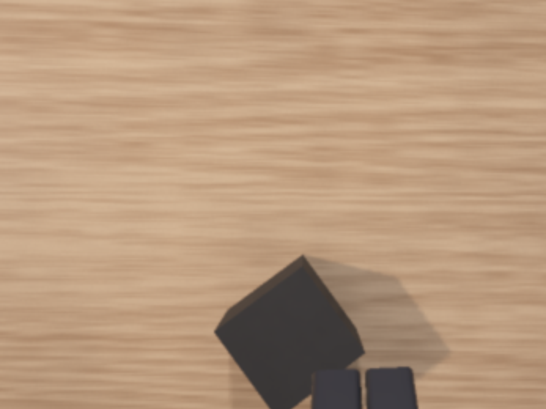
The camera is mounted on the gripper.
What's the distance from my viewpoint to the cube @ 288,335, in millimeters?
171mm
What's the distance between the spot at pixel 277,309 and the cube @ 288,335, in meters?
0.008m
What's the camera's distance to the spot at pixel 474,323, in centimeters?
19.8cm
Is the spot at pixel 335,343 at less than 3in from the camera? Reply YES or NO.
NO
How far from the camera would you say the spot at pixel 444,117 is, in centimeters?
19.6cm
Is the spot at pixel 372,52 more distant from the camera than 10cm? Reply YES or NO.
YES
